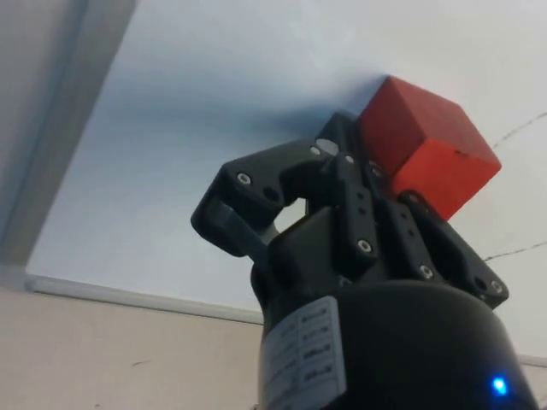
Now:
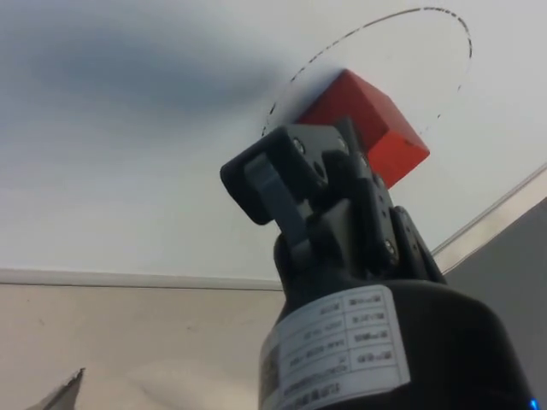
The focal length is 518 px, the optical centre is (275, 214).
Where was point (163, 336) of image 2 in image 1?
hidden
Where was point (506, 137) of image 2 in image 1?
out of view
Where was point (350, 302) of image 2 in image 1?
moved
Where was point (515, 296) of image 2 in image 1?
out of view
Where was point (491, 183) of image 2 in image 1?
out of view
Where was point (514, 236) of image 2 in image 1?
out of view
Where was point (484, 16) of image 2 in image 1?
out of view
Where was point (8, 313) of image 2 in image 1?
[217, 340]
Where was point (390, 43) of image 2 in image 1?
out of view
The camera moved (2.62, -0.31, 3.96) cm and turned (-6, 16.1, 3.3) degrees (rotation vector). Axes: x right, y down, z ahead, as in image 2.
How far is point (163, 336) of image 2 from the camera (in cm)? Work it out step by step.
Same point in image 1: hidden, so can't triangulate
Estimated depth ≈ 49.1 cm
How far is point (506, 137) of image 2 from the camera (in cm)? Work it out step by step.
Same point in image 1: out of view, so can't triangulate
Estimated depth ≈ 43.5 cm
